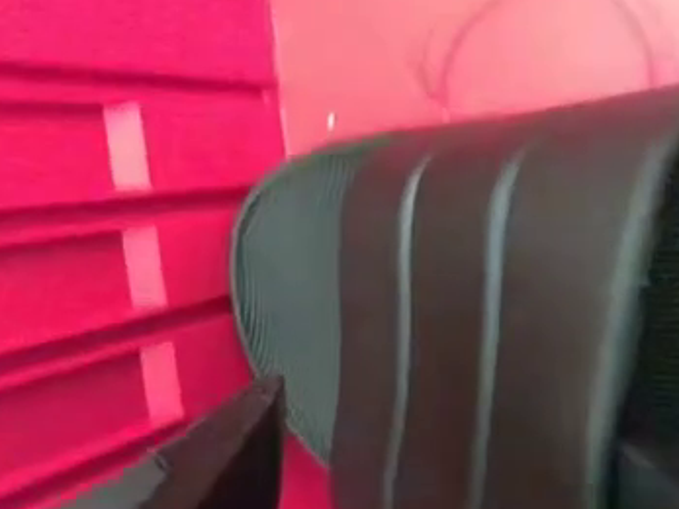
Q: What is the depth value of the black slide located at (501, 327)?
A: Around 9.7 centimeters.
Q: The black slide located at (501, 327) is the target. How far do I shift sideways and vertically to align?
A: Right 1.3 centimeters; up 1.7 centimeters.
